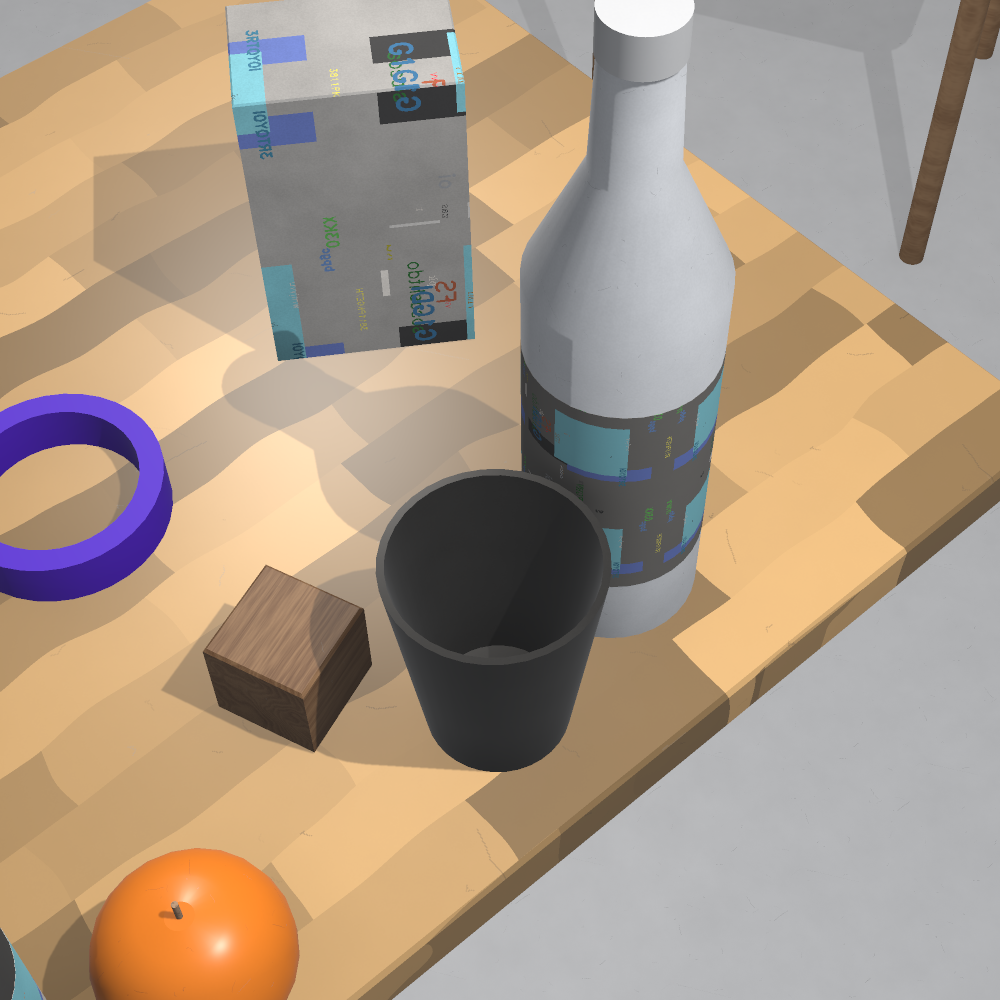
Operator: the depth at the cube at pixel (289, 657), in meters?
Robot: 0.686 metres
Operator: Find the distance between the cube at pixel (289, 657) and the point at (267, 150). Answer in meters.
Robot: 0.213 metres
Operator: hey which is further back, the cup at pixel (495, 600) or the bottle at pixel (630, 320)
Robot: The cup
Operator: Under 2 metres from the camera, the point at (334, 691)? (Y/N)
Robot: Y
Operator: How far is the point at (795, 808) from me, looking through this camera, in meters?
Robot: 1.603 metres
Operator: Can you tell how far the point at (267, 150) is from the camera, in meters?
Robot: 0.730 metres
